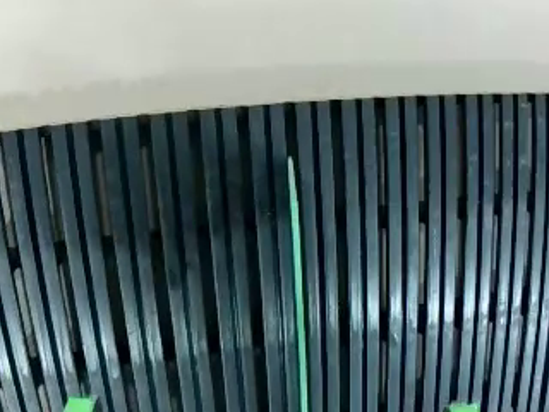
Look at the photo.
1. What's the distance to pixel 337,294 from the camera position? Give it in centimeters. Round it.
Roughly 22cm.
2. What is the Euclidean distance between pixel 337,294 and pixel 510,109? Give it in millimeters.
Roughly 95mm.
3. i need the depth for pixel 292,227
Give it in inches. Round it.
Roughly 8in.
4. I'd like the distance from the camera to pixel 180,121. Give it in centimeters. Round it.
Roughly 19cm.
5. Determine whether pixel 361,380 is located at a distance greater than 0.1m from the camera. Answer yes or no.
Yes.
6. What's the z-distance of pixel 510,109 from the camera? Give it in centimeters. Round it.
Roughly 22cm.
